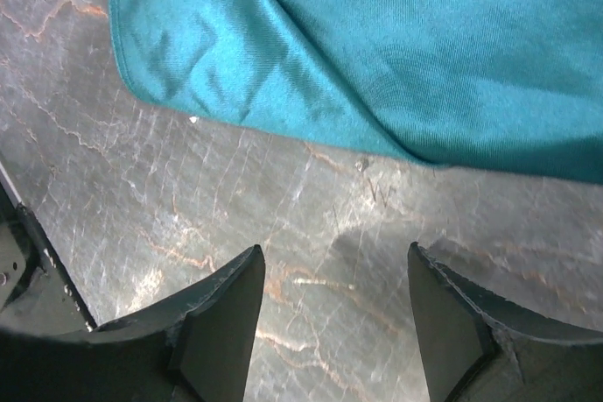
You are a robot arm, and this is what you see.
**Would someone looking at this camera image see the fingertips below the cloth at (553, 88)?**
yes

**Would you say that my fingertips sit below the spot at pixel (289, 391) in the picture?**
no

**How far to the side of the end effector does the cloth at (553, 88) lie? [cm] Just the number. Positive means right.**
7

